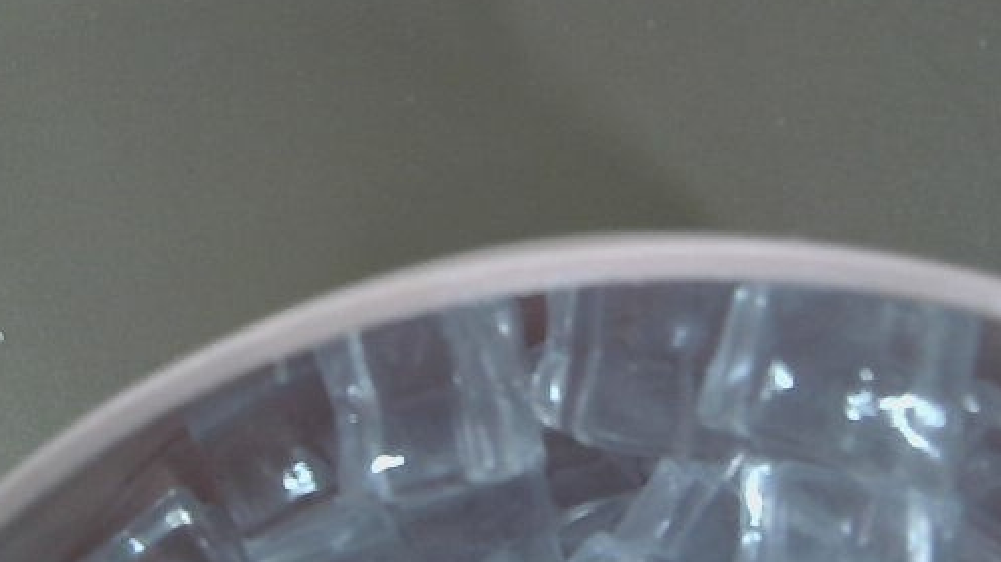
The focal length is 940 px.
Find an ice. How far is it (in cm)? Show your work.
Location: (658, 328)
Edges: (545, 346), (700, 375)
Apparent size = sqrt((700 - 545)**2 + (375 - 346)**2) = 158 px
Real size ~ 2.6 cm
Distance from the camera = focal length * real size / apparent size = 940 * 2.6 / 158 = 15.5 cm
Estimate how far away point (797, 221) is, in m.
0.18
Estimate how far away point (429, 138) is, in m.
0.18
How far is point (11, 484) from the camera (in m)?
0.20
